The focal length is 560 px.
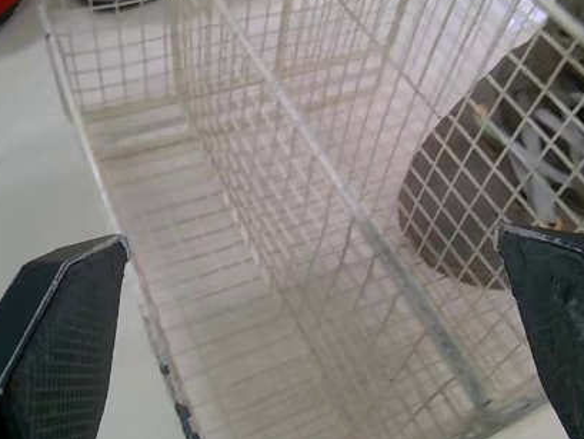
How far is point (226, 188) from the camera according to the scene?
347mm

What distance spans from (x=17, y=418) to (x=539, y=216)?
19.4cm

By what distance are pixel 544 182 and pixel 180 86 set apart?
0.23 meters

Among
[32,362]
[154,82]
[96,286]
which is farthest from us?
[154,82]

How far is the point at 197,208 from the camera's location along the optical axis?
13.29 inches

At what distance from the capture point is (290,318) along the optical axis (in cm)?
30.3

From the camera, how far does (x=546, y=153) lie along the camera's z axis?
7.54 inches

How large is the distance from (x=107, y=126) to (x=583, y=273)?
0.34 meters

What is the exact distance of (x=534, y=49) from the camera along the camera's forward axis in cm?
18.0

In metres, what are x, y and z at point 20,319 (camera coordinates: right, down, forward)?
(-0.033, 0.012, 0.065)

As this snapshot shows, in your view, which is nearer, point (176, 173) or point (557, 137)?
point (557, 137)

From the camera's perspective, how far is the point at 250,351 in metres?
0.29

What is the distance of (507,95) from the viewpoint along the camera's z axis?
0.647ft

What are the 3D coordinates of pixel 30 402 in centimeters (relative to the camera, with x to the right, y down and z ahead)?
(-3.0, 2.1, 6.1)

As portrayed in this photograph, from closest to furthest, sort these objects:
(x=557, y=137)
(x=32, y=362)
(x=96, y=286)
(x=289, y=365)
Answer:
1. (x=32, y=362)
2. (x=96, y=286)
3. (x=557, y=137)
4. (x=289, y=365)

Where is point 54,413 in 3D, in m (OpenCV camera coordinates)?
(-0.030, 0.024, 0.067)

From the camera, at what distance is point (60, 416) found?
0.224ft

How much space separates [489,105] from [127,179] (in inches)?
8.71

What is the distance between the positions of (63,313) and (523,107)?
17.2cm

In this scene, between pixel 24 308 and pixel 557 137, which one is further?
pixel 557 137

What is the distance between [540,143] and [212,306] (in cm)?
18.4

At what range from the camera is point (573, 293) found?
0.08m

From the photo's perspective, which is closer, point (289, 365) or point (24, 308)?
point (24, 308)
